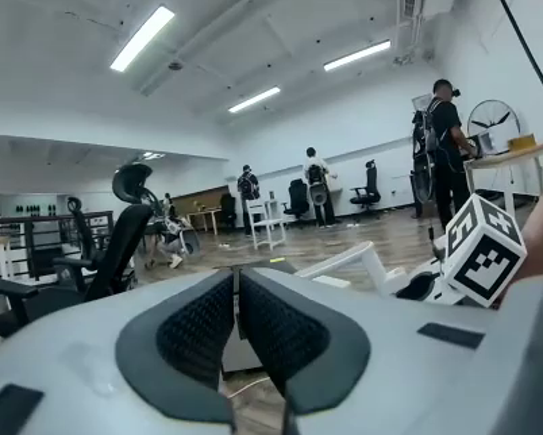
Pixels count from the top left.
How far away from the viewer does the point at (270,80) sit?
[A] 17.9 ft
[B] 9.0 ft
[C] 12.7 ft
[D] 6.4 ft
C
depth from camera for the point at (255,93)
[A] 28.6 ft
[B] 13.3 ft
B
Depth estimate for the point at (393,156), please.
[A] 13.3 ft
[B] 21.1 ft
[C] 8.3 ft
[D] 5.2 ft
A
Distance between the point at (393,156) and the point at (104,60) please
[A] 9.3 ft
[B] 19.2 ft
B
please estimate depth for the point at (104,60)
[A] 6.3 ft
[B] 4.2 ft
A
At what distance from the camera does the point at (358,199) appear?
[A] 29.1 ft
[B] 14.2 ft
B
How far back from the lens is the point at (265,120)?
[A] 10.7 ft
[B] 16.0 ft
B
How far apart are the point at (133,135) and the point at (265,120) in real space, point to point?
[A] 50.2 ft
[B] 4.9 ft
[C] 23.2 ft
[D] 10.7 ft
D
